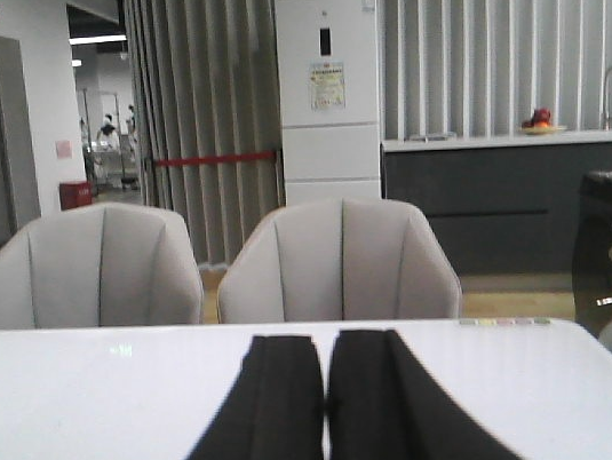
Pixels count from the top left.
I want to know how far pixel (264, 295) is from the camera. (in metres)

1.202 metres

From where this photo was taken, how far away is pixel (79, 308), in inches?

50.2 inches

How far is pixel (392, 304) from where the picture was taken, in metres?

1.187 metres

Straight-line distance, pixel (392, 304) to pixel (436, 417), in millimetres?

1120 millimetres

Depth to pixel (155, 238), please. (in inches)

49.3 inches

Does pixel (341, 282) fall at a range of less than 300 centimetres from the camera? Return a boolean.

true

